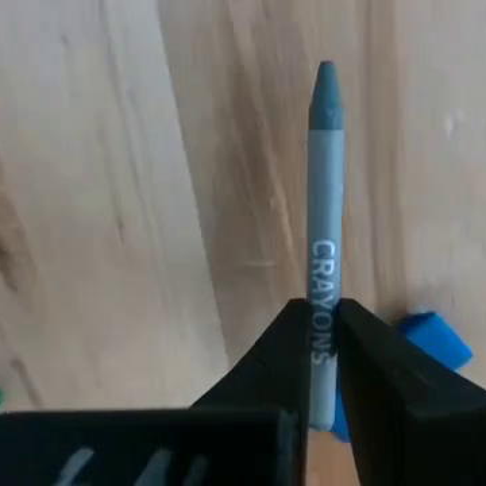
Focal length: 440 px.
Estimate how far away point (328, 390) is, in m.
0.097
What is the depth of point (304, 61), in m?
0.101
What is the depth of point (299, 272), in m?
0.118
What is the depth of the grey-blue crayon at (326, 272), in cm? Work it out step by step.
Actual size ≈ 8.0 cm
Endpoints: (326, 61), (326, 429)
Size in pixels = 429 - 61 = 368 px
Distance from the camera = focal length × actual size / size in pixels = 440 × 8.0 / 368 = 9.6 cm
